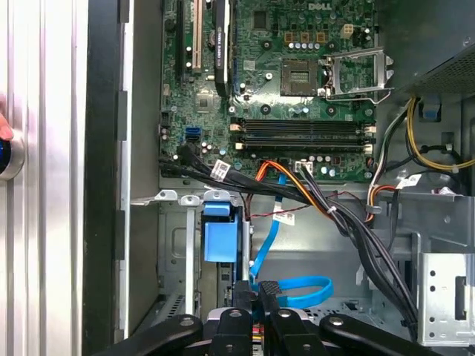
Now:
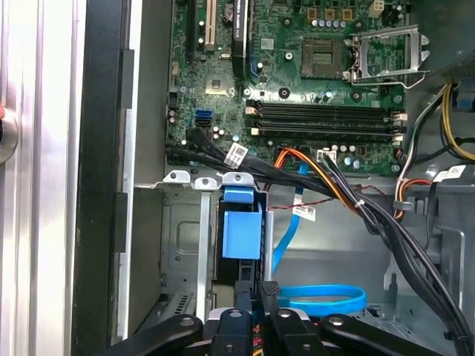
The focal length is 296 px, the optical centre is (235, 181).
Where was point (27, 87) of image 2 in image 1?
[32, 109]
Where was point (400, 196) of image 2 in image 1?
[371, 201]
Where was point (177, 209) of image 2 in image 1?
[172, 217]
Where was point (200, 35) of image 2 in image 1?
[187, 59]
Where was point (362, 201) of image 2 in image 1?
[334, 207]
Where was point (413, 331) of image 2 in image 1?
[385, 321]
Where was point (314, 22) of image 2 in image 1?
[291, 45]
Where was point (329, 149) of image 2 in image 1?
[307, 160]
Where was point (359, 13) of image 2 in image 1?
[332, 35]
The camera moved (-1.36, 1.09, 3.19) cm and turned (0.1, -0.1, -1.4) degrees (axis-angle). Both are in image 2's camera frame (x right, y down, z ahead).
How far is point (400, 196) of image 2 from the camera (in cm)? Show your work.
Match in image 1: (371, 201)
Lens distortion: small
Corrected for the turn = (371, 201) rotated by (-0.1, 0.1, 1.4) degrees = (371, 205)
Parallax in x = 371 - 400 = -29 px
Pixels from centre = 371 - 235 = 136 px
Depth = (focal length * move right - pixels from centre * move ahead) / parallax = (296 * (-1.36) - 136 * 3.19) / (-29) = (-402.56 - 433.84) / (-29) = -836.4 / (-29) = 28.8 cm
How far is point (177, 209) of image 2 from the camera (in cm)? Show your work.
Match in image 1: (172, 217)
Lens distortion: small
Corrected for the turn = (172, 217) rotated by (-0.1, 0.1, 1.4) degrees = (172, 216)
Parallax in y = 216 - 209 = 7 px, too small to triangulate
Estimated depth ≈ 32.1 cm
